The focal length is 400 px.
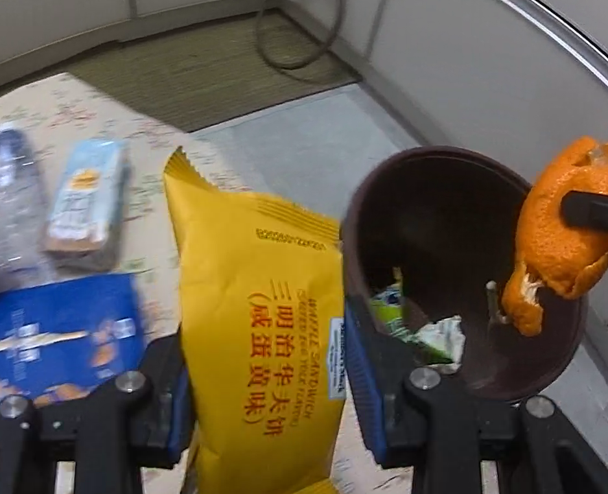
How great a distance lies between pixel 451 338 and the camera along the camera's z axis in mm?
531

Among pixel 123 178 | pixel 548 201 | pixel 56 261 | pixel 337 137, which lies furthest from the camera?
pixel 337 137

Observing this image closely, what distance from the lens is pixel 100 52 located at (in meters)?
0.801

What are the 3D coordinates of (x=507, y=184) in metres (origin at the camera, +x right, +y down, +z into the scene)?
(0.223, -0.063, 0.391)

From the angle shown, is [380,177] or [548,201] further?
[380,177]

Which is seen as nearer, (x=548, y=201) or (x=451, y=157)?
(x=548, y=201)

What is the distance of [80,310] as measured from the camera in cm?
24.5

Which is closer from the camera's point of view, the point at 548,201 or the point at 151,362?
the point at 151,362

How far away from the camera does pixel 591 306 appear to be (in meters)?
0.561

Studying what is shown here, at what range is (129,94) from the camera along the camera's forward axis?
0.745 meters

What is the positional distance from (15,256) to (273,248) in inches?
9.17

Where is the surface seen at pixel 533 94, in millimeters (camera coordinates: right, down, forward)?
(359, -223, 509)

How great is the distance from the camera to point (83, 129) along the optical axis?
358 millimetres

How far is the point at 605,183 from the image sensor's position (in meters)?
0.168

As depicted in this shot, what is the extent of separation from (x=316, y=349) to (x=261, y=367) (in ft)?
0.054

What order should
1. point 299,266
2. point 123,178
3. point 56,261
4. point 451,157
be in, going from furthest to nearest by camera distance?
1. point 451,157
2. point 123,178
3. point 56,261
4. point 299,266

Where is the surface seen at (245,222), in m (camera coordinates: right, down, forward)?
(-0.016, -0.007, 0.108)

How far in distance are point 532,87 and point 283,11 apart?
2.595 feet

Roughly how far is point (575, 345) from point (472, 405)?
1.007 feet

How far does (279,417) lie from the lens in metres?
0.096

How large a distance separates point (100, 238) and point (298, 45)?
0.846m

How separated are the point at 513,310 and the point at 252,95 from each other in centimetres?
73.7

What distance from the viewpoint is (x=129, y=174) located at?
13.41 inches
